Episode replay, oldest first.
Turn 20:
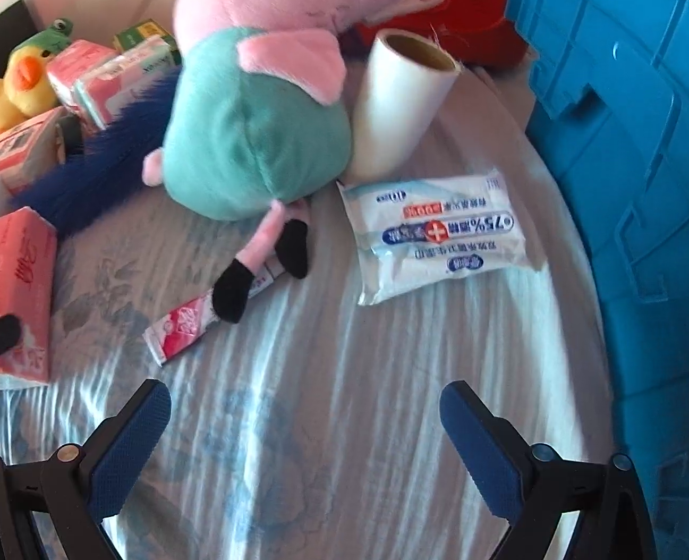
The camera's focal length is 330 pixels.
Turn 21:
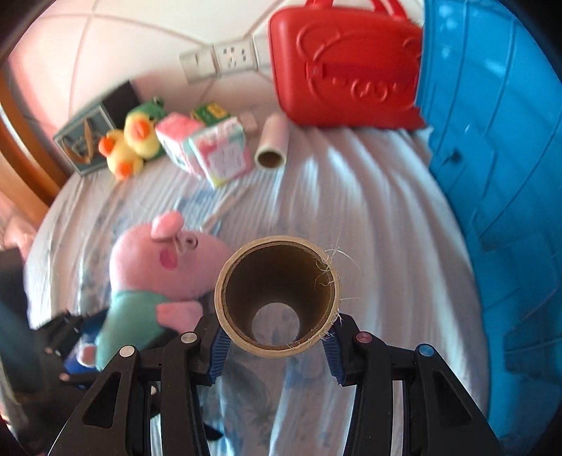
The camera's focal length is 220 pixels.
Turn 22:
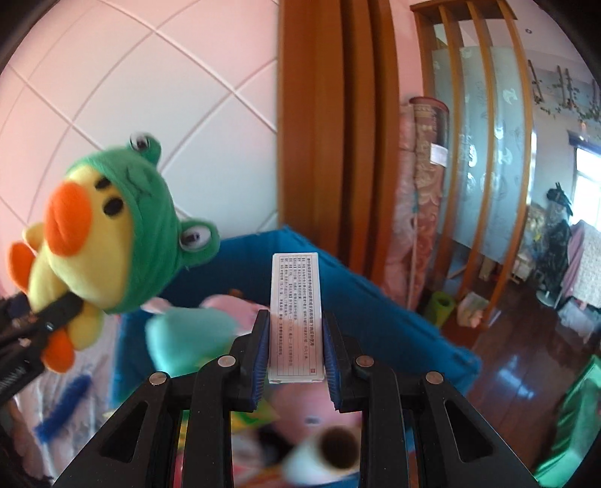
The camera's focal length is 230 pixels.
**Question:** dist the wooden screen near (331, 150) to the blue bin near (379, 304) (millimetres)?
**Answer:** 543 millimetres

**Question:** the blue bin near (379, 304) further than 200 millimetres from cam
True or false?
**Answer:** True

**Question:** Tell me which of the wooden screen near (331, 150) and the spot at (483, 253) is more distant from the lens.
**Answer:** The spot at (483, 253)

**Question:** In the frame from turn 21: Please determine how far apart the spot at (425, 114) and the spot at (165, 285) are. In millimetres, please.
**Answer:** 349 millimetres

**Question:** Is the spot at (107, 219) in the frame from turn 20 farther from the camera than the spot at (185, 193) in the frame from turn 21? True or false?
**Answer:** False

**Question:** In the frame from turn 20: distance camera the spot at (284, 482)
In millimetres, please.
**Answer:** 136 millimetres

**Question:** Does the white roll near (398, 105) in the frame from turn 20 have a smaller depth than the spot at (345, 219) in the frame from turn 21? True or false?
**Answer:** True

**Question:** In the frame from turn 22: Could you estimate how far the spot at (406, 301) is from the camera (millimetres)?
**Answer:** 1117 millimetres

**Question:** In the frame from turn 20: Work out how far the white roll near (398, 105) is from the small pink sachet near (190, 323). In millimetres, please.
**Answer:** 154 millimetres

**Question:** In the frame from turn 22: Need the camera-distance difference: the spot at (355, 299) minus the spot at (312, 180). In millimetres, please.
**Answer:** -358 millimetres

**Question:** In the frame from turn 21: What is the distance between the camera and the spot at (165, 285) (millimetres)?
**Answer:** 163 millimetres

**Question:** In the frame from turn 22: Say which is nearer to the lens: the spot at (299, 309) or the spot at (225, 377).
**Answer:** The spot at (225, 377)

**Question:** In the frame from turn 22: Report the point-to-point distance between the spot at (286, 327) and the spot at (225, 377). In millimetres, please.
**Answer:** 46 millimetres

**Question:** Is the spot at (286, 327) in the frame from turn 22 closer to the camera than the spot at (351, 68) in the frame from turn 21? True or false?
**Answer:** True

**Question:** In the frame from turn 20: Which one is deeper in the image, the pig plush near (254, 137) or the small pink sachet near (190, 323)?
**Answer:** The small pink sachet

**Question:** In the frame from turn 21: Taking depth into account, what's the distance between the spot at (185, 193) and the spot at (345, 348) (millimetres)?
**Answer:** 315 millimetres

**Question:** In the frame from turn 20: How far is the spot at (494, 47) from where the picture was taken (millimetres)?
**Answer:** 251 millimetres

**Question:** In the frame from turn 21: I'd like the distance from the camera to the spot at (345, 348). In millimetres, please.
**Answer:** 73 millimetres

